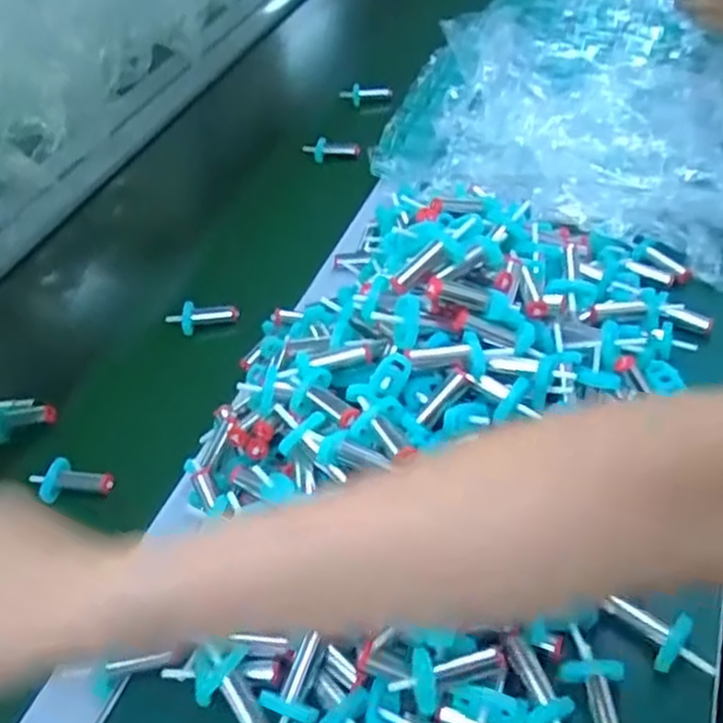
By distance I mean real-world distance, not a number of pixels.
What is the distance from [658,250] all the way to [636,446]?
0.366m

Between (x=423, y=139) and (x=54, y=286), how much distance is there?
47.0 centimetres

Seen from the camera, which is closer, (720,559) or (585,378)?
(720,559)

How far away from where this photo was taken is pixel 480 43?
0.696 metres

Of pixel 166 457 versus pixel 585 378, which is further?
pixel 166 457

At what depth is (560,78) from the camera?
762 millimetres

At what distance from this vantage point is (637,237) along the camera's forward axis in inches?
23.27

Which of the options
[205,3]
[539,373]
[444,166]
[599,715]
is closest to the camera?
[599,715]

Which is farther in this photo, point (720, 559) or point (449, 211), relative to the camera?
point (449, 211)

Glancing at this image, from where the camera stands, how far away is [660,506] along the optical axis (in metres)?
0.272

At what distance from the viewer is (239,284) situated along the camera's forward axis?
95.4 centimetres

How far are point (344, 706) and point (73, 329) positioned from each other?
2.180 ft

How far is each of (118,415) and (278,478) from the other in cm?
61.3

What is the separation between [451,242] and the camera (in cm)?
43.5

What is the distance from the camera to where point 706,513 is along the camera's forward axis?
266 millimetres

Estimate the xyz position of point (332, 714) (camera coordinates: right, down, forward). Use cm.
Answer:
(-1.5, 18.1, 37.9)

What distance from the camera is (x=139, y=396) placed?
0.976 meters

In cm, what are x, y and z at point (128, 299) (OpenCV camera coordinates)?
(-29.4, -7.8, 92.2)

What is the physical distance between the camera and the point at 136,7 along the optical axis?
1041mm

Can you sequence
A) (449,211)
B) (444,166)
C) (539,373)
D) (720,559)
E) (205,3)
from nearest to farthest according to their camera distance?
(720,559), (539,373), (449,211), (444,166), (205,3)

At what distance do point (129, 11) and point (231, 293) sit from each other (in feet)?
1.480

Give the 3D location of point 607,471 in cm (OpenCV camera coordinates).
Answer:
(9.3, 4.2, 27.7)

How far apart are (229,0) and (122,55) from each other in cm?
28.3
